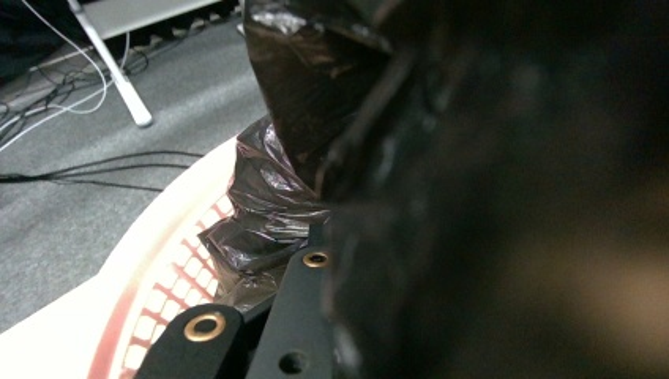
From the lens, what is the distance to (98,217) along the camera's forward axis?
1.273 metres

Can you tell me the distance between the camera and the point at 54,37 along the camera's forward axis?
5.447ft

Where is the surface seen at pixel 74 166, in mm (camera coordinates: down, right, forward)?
(-98, -1096, 1435)

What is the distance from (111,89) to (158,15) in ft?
1.488

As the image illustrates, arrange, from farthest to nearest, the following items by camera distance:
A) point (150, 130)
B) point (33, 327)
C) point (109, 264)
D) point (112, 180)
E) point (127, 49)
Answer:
point (127, 49)
point (150, 130)
point (112, 180)
point (33, 327)
point (109, 264)

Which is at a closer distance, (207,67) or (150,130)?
(150,130)

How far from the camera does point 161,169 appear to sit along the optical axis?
1407 millimetres

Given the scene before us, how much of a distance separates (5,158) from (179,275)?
1888mm

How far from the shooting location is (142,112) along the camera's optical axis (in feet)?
5.220

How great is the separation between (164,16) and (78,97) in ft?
1.976

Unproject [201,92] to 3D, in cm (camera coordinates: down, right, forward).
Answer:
(-49.2, -67.4, 172.5)

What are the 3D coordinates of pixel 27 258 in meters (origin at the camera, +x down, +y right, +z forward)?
(0.237, -1.061, 1.175)

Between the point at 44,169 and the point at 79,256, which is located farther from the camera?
the point at 44,169

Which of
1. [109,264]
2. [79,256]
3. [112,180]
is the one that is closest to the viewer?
[109,264]

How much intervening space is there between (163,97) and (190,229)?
5.884 ft

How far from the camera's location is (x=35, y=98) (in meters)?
1.723

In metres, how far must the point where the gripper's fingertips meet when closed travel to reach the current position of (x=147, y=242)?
0.105

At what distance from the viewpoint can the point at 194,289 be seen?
7.19 inches

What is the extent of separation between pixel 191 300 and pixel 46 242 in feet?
4.619

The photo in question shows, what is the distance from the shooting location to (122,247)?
0.152m

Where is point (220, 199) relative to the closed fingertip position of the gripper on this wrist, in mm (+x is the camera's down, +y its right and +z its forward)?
(-2, -72, 72)

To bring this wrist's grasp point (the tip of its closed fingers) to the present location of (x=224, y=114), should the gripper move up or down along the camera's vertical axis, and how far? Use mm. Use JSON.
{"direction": "up", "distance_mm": 361}

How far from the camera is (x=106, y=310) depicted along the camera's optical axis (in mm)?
135

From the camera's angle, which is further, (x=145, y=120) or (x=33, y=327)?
(x=145, y=120)

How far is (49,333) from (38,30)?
1.874 m

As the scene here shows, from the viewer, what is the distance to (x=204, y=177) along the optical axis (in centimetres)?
17.7
